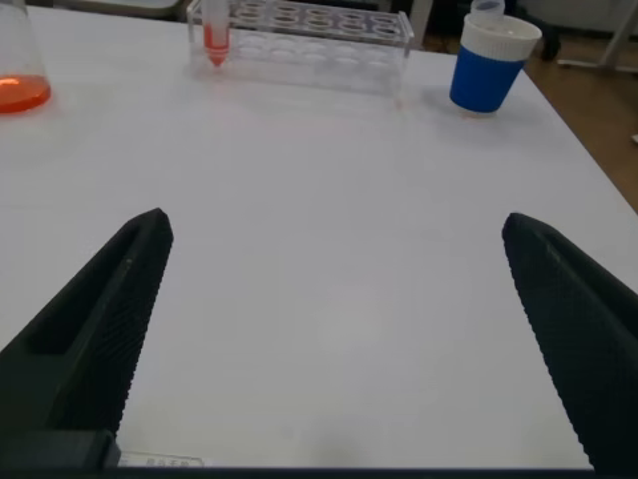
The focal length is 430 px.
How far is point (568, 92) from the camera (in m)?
2.435
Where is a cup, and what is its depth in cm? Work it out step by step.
Position in the image: (499, 44)
Edges: (458, 57), (520, 70)
Span in the image = sqrt((520 - 458)^2 + (70 - 57)^2) = 63 px
True span ≈ 6.7 cm
Distance = focal length * true span / span in the image = 430 * 6.7 / 63 = 45.7 cm
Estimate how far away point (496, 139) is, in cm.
46.9
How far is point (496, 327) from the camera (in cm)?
28.4
